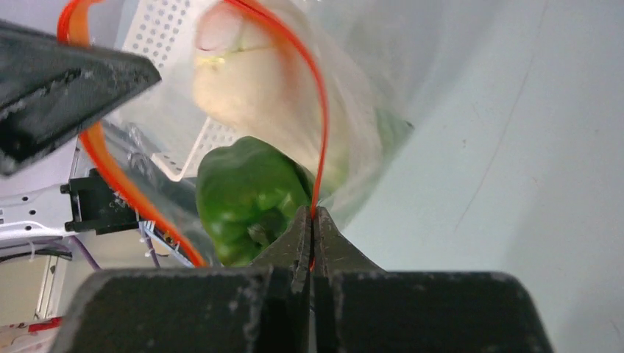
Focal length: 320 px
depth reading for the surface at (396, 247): 14.1 inches.
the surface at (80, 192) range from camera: 15.6 inches.
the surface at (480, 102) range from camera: 12.4 inches.
